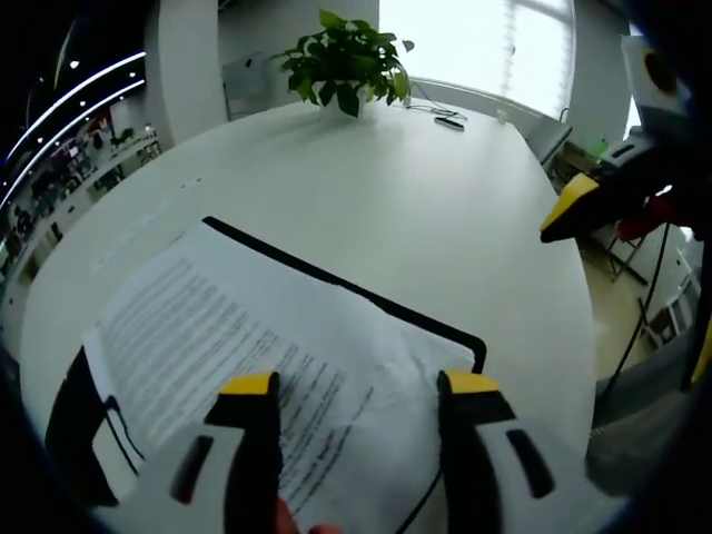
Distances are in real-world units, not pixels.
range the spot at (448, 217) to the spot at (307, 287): 0.175 m
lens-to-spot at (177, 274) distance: 0.171 m
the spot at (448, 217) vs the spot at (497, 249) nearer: The spot at (497, 249)
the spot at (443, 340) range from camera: 0.136 m
